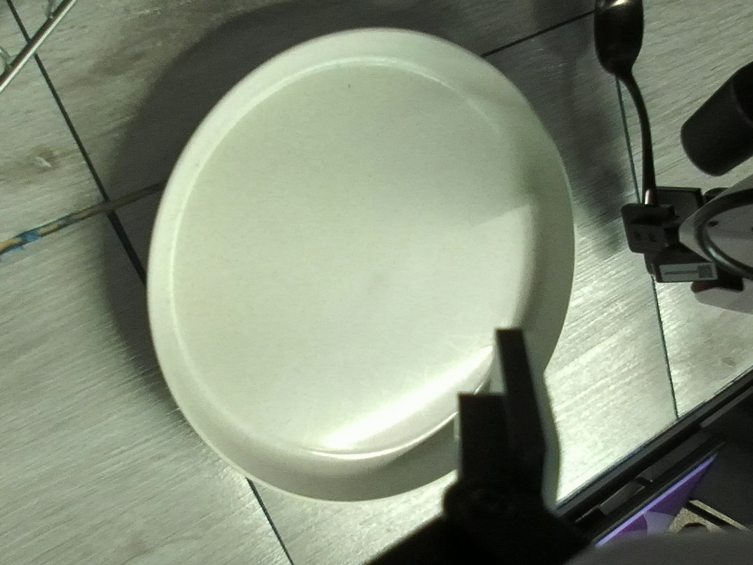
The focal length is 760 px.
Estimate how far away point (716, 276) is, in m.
0.410
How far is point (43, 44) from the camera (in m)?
0.315
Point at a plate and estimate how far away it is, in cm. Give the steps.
Pixel: (364, 233)
Opposite edges: (203, 438), (511, 84)
Size in the image = √((511 - 203)² + (438 - 84)²) = 469 px
Real size ≈ 25.1 cm
Depth = focal length · real size / size in the image = 760 · 25.1 / 469 = 40.7 cm
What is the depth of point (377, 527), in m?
0.472
